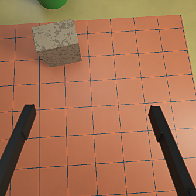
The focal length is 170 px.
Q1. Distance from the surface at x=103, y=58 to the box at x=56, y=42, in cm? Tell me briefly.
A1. About 11.2 cm apart.

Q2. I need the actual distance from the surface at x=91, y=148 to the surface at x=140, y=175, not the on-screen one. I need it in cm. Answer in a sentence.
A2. It comes to 9.0 cm.

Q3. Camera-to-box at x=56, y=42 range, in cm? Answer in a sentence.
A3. The camera is 22.2 cm from the box at x=56, y=42.

